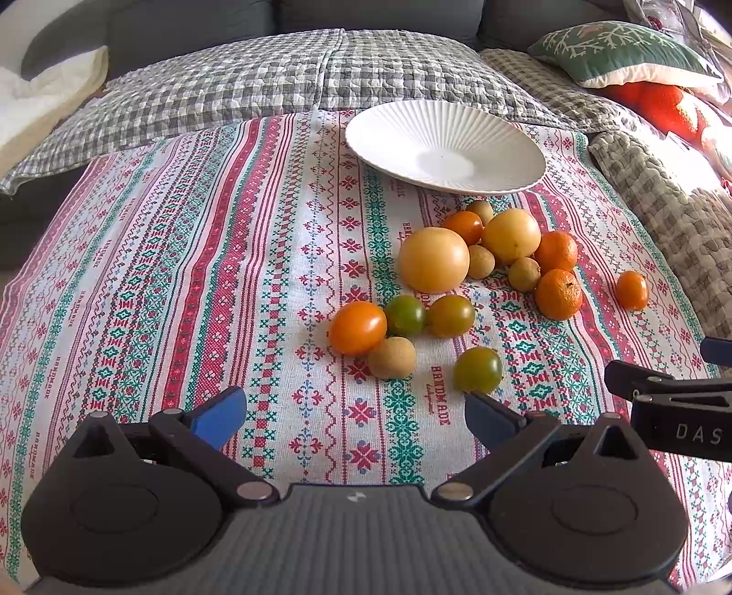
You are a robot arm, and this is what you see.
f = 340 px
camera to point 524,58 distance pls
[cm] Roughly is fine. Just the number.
59
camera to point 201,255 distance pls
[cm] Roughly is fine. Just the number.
27
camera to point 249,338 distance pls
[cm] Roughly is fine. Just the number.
22
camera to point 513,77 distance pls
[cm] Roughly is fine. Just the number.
54
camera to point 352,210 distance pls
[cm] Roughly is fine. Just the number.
30
